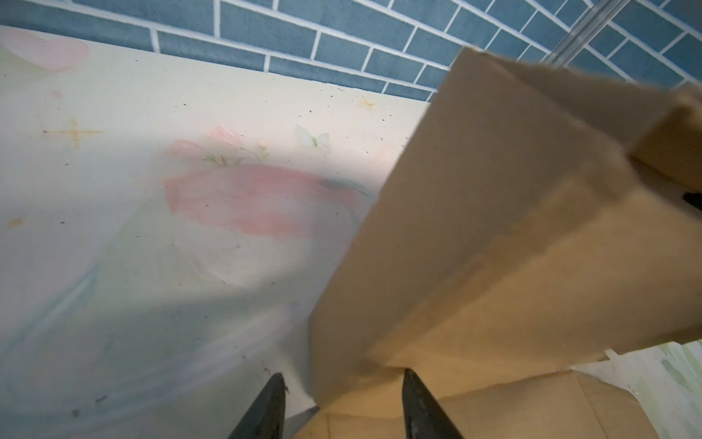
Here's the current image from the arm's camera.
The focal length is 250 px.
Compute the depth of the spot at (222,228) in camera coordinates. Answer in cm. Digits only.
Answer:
18.9
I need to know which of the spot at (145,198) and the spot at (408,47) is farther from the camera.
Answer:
spot at (408,47)
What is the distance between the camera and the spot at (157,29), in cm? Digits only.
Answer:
27.2
